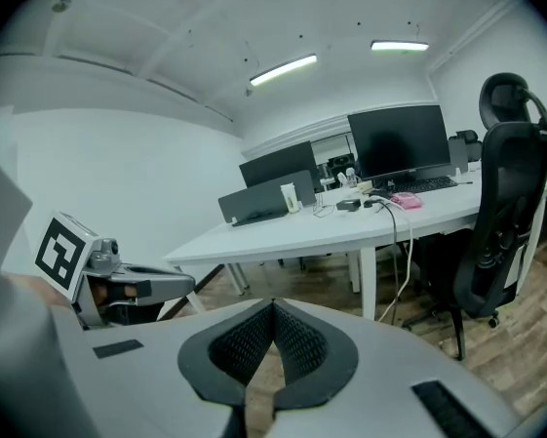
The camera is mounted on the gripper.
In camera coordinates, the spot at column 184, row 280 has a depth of 0.15 m.
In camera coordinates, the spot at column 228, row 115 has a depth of 3.40 m.
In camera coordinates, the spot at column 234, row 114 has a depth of 3.51 m.
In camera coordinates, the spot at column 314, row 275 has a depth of 1.43 m.
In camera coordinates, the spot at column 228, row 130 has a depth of 3.25 m.
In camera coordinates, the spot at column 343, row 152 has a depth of 3.49 m.
